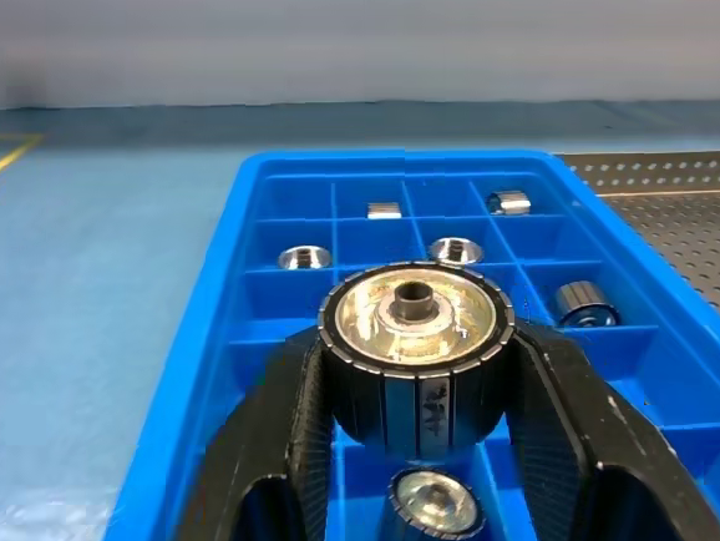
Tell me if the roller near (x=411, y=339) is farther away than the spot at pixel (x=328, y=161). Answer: No
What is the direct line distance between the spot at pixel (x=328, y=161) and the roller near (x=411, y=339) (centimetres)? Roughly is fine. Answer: 27 cm
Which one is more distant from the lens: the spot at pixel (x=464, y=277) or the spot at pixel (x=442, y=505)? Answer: The spot at pixel (x=442, y=505)
